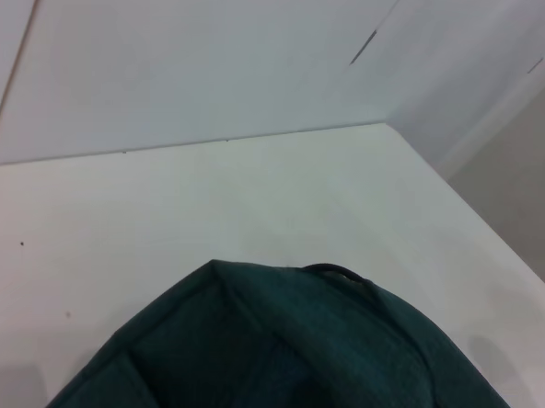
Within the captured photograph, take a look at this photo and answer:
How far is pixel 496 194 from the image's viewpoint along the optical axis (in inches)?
56.75

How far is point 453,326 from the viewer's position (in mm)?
587

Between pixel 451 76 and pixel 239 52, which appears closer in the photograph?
pixel 239 52

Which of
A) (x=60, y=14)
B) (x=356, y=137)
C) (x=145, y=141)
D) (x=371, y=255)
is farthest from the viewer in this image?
(x=356, y=137)

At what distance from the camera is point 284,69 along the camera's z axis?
532 millimetres

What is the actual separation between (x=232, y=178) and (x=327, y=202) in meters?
0.123

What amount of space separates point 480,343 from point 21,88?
49.6 cm

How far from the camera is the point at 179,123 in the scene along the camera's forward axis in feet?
1.642

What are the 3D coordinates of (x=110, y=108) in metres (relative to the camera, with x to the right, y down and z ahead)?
(-0.122, -0.072, 0.423)

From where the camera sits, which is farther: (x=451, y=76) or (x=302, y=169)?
(x=451, y=76)

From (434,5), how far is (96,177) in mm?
409

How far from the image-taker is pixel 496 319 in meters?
0.648

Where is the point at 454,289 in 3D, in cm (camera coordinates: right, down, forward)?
(20.5, 9.7, 64.0)

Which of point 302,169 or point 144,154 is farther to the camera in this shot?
point 302,169

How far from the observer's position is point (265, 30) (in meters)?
0.462

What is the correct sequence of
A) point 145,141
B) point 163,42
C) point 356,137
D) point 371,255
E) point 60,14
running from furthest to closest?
point 356,137 → point 371,255 → point 145,141 → point 163,42 → point 60,14

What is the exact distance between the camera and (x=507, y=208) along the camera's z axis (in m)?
1.435

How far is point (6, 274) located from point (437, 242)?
50.9 cm

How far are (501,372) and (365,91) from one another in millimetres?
355

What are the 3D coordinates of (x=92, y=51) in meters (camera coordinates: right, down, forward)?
(-0.116, -0.099, 0.363)

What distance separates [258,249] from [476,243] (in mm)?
383

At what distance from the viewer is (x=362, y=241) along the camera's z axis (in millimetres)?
603

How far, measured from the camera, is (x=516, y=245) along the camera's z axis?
145.2cm
